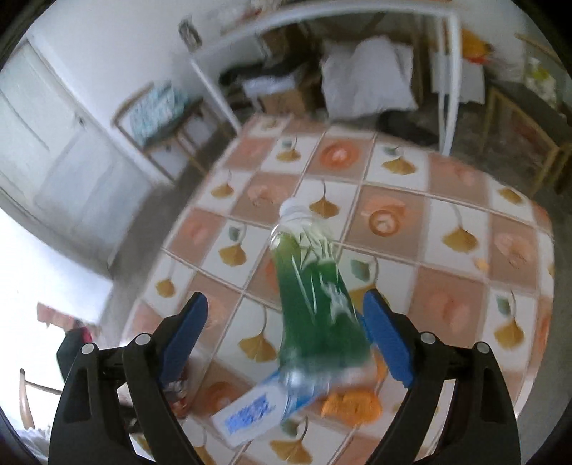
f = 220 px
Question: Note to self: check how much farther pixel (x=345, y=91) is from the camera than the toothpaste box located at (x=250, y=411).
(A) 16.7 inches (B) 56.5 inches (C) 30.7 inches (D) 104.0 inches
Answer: C

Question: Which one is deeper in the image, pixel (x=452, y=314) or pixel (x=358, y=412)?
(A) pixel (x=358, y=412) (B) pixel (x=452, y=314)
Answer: B

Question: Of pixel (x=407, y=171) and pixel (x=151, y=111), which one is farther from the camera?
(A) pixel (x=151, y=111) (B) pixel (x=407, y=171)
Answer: A

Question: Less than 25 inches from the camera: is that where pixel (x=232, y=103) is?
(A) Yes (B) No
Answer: B

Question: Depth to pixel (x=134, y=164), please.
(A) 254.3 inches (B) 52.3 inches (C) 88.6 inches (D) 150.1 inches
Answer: B

